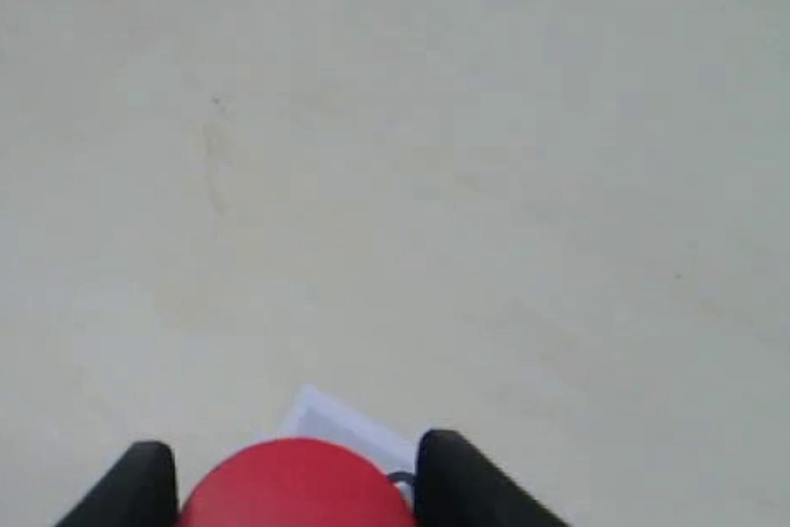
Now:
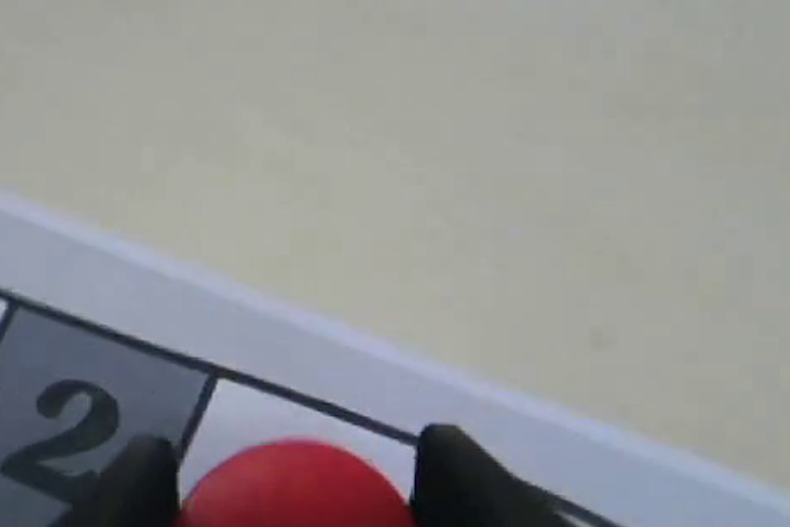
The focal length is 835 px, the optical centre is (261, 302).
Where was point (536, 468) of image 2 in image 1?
out of view
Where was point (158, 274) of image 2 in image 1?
out of view
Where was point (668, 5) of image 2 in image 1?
out of view
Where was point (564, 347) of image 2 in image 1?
out of view
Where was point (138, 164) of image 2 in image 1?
out of view
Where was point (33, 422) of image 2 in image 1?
out of view
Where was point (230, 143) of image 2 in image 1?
out of view
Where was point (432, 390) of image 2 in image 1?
out of view
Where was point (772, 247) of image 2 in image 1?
out of view
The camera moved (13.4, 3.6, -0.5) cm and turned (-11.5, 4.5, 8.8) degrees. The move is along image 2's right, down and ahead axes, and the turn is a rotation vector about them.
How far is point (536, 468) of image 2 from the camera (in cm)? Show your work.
In image 1: out of view, so can't triangulate
Depth by eye ≈ 15.8 cm
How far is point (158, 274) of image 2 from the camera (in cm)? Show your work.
In image 1: out of view, so can't triangulate
Depth by eye ≈ 17.6 cm
